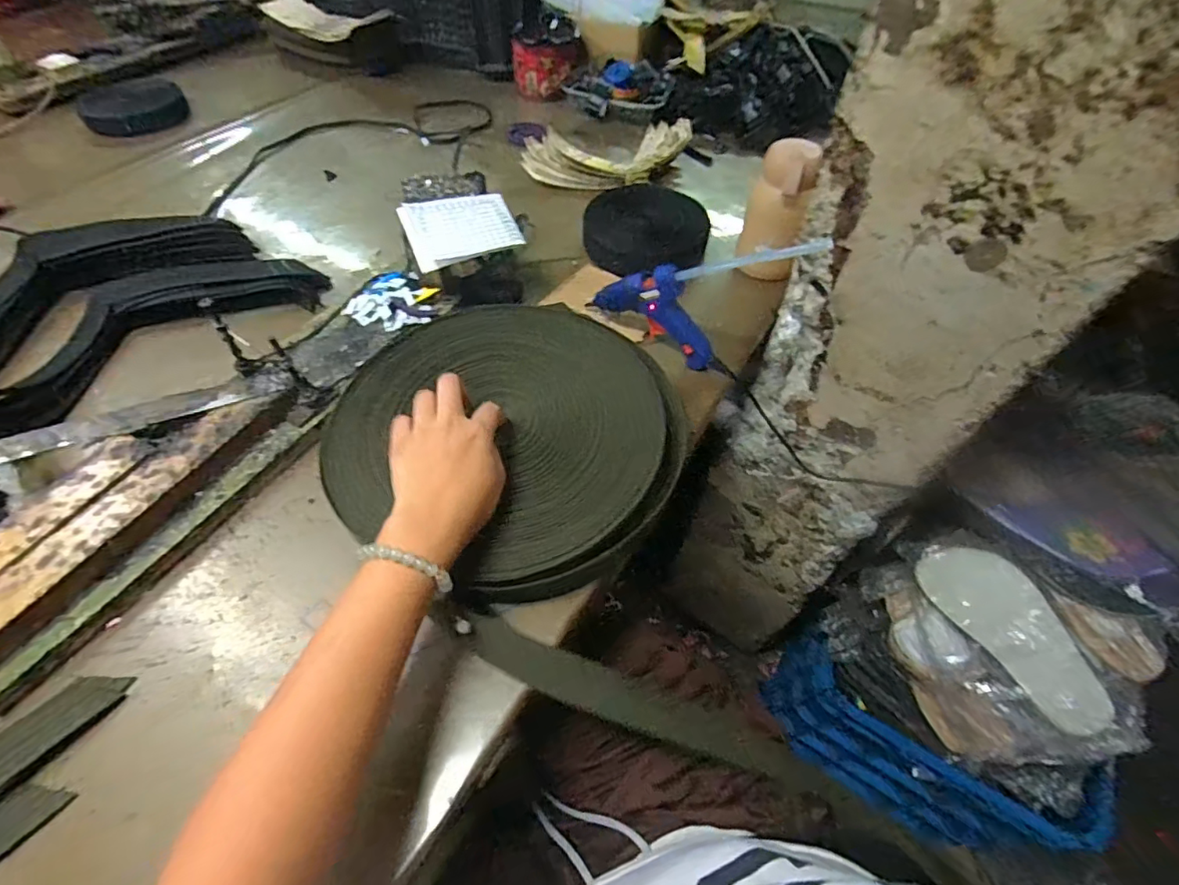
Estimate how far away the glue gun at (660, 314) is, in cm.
52.4
